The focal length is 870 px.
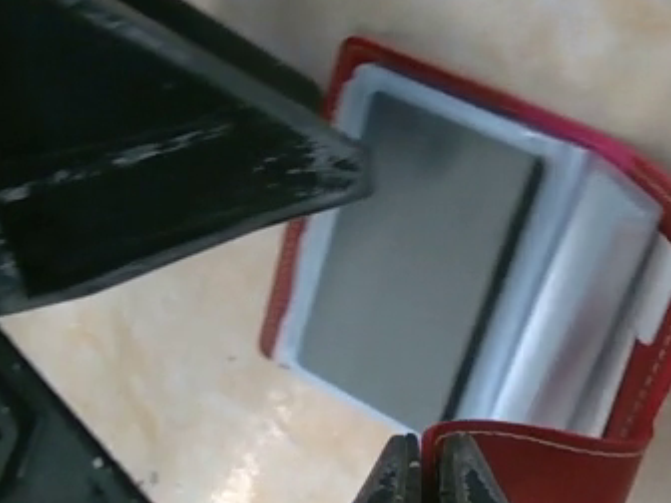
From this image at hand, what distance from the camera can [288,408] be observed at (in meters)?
0.290

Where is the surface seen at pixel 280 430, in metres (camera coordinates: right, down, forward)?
(-0.018, 0.061, 0.293)

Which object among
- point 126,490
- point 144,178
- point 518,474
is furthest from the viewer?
point 126,490

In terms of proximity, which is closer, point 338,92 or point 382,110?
point 382,110

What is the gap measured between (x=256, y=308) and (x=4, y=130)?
130mm

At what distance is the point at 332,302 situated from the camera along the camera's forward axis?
9.91 inches

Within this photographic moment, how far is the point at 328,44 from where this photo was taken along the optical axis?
26.2 cm

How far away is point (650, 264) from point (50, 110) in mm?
137

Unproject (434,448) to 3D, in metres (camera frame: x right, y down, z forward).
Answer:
(0.016, 0.032, 0.138)

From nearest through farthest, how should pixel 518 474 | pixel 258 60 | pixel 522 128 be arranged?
pixel 518 474, pixel 522 128, pixel 258 60

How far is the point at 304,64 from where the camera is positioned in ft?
0.876

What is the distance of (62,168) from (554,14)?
4.84 inches

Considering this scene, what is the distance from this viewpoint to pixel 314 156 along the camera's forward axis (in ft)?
0.639

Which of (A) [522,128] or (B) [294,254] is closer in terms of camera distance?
(A) [522,128]

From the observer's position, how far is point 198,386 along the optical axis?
314 mm

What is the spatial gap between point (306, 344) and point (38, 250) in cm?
9.8

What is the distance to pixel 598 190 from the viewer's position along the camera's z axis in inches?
7.95

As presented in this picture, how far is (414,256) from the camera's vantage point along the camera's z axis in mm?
234

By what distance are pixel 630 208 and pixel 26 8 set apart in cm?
13.3

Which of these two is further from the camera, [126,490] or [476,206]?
[126,490]

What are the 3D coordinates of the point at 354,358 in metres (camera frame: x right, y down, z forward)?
(0.006, 0.031, 0.250)

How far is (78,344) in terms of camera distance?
1.150 feet

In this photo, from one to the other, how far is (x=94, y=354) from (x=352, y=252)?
0.474 feet
